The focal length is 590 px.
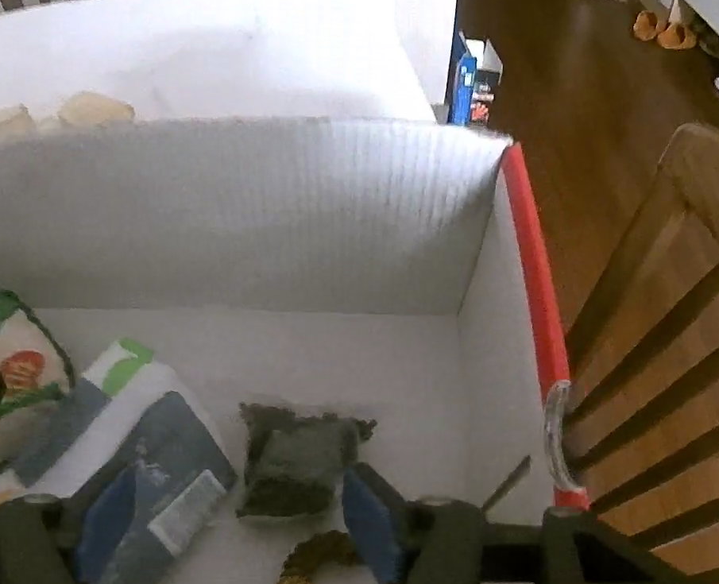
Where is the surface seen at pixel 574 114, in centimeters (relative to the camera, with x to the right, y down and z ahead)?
(68.0, -54.4, 169.3)

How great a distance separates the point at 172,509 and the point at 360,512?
0.12 metres

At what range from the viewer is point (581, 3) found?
2.19 meters

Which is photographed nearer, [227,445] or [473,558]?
[473,558]

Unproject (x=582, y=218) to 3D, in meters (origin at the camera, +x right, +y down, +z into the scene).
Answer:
(0.577, -0.192, 1.437)

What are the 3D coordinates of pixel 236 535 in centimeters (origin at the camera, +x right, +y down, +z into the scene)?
(-4.7, 9.7, 21.8)

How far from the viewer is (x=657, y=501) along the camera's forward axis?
3.060ft

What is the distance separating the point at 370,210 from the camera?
0.759 ft

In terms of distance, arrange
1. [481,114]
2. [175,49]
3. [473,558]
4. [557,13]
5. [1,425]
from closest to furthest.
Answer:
1. [473,558]
2. [1,425]
3. [175,49]
4. [481,114]
5. [557,13]

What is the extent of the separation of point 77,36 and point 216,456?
41.3cm

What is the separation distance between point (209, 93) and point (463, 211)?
0.24 metres

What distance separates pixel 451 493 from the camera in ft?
0.77

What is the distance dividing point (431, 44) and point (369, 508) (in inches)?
55.50

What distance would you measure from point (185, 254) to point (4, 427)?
0.11 m

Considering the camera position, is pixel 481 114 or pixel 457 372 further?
pixel 481 114

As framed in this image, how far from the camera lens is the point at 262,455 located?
215mm

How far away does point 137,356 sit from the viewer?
207 millimetres

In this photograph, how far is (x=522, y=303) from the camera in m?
0.18

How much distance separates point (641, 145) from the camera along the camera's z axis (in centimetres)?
164.3

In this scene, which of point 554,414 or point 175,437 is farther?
point 175,437

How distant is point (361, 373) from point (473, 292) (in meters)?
0.06

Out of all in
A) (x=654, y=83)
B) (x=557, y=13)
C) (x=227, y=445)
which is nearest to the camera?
(x=227, y=445)

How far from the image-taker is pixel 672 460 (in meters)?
0.45
